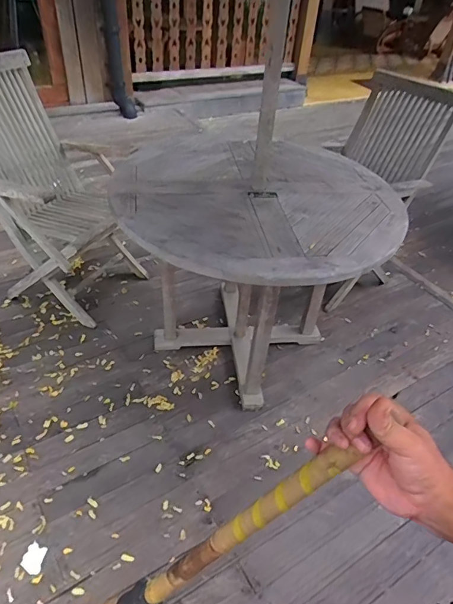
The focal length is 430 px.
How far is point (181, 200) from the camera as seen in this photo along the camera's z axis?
1319 millimetres

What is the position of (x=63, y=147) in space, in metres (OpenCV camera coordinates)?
(-0.780, -0.737, 2.029)

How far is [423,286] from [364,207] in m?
1.395

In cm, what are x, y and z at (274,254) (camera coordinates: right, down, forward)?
(13.3, -13.1, 118.2)

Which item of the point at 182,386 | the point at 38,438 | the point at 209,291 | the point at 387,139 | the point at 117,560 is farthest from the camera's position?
the point at 387,139

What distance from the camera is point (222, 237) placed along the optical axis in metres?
1.184

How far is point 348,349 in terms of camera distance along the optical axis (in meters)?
2.020

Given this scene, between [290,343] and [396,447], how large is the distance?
158.8cm

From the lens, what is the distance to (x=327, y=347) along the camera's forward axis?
2001 millimetres

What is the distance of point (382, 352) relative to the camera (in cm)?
204.5

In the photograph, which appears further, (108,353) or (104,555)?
(108,353)

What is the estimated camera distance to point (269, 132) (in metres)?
1.452

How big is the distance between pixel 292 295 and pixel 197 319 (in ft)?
1.590

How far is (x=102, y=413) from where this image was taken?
1.612 meters

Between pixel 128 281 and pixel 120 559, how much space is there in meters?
1.312

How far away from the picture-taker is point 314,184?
1.558 m

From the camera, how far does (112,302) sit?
6.813 feet

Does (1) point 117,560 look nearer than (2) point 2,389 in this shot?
Yes

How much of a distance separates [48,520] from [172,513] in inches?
14.98

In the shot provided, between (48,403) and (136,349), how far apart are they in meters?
0.407

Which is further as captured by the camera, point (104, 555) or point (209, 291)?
point (209, 291)

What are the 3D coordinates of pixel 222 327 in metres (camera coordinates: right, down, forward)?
(-0.018, 0.117, 1.937)

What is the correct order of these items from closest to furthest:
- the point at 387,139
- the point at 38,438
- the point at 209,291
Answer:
1. the point at 38,438
2. the point at 209,291
3. the point at 387,139
